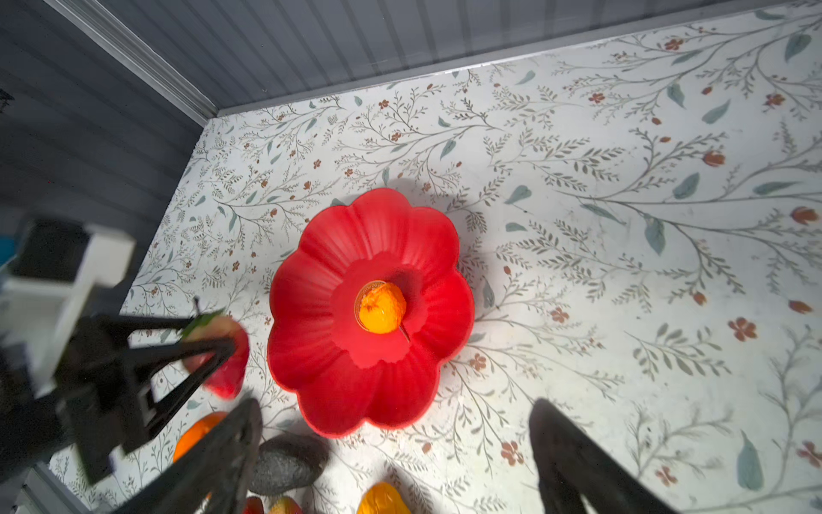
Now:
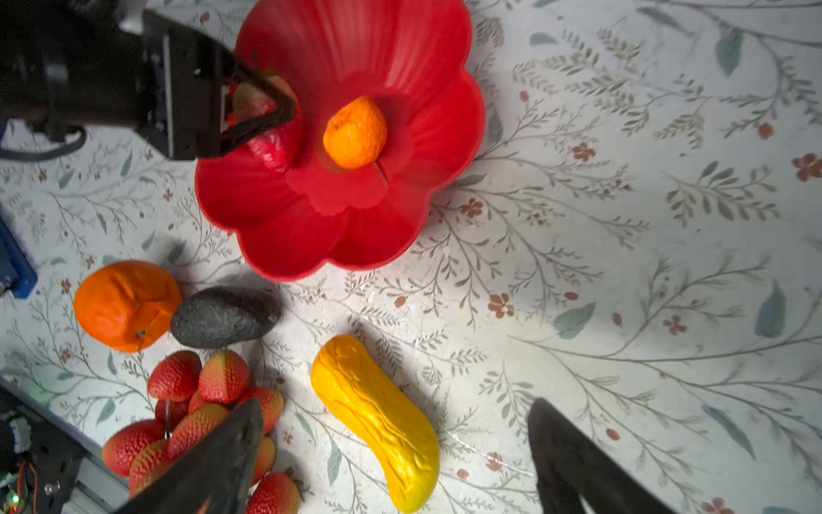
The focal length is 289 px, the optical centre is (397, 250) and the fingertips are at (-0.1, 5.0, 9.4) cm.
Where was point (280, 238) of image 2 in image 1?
[328, 394]
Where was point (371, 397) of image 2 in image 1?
out of view
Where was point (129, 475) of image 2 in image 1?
out of view
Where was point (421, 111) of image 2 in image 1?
[430, 285]
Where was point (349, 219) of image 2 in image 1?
[381, 372]
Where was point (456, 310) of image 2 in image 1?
[474, 457]
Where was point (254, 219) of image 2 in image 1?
[308, 377]
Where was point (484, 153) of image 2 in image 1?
[482, 316]
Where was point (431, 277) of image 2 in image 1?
[450, 425]
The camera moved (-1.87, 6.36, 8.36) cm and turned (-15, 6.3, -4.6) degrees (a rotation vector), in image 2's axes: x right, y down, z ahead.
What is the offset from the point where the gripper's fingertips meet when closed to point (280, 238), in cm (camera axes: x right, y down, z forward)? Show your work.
Match in image 1: (328, 394)
Lens distortion: small, but non-square pixels can throw off triangulation
Estimated depth ≈ 24.7 cm
Right of the camera = (x - centre x) · depth / focal length = (280 - 397) · 24.7 / 289 = -10.0 cm
Down from the camera = (y - centre y) · depth / focal length = (238 - 250) · 24.7 / 289 = -1.0 cm
From the fingertips = (right, down, depth) - fingertips = (-10.0, -1.0, 24.7) - (-0.1, 5.0, 9.4) = (-9.9, -6.0, 15.3) cm
Would the fingertips close on that exact spot? no
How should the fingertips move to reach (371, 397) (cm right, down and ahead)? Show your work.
Match in image 1: out of view, so can't triangulate
Estimated depth ≈ 19.8 cm
Right of the camera ≈ -1.8 cm
Down from the camera ≈ 9.5 cm
From the fingertips = (right, down, depth) - fingertips = (-1.8, 9.5, 19.8) - (-0.1, 5.0, 9.4) = (-1.7, 4.5, 10.4) cm
Would the fingertips close on that exact spot? no
